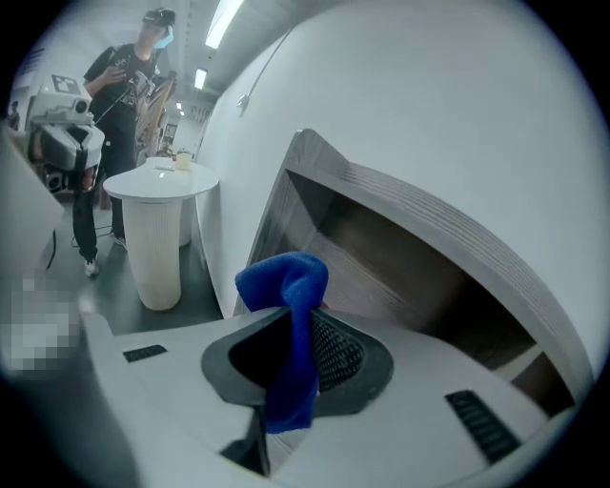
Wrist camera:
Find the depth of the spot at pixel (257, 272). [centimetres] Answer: 11.5 centimetres
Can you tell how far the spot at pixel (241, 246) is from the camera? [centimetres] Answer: 57.1 centimetres
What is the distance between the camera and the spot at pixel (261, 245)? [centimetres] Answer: 23.6 centimetres
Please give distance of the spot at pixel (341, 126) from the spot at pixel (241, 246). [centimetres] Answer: 54.0 centimetres
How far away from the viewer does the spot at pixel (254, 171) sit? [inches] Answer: 20.9 inches
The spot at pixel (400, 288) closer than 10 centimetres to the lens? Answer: Nope
